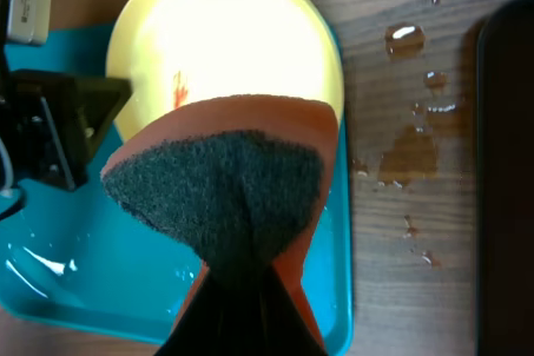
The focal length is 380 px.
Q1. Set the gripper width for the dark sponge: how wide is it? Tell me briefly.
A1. Around 3.4 cm across.

